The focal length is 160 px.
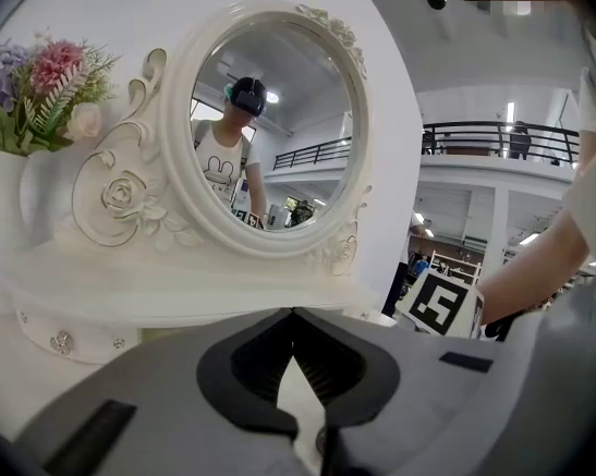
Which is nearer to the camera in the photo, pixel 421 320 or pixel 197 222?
pixel 421 320

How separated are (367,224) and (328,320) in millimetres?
532

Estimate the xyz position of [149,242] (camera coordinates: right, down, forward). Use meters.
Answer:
(-0.226, 0.011, 0.200)

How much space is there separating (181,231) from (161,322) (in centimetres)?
14.7

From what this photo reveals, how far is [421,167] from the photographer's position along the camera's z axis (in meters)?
2.43

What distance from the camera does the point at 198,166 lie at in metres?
0.21

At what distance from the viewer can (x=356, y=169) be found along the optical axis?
18.07 inches

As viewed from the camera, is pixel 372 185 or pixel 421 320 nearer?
pixel 421 320

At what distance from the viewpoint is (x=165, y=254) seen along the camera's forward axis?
21.8cm

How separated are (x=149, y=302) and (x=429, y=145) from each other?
4.00 metres

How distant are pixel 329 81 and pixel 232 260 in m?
0.58

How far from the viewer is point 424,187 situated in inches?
105.18

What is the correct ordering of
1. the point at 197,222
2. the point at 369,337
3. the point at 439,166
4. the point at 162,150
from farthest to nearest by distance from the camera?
the point at 439,166 > the point at 197,222 > the point at 162,150 > the point at 369,337

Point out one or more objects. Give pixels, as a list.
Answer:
- mirror (269, 129)

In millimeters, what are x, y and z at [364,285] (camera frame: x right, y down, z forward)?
(281, 205, 665)

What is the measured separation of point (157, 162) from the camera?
0.18 metres

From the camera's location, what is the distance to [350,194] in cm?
44.8

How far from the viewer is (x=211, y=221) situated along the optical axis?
0.798ft
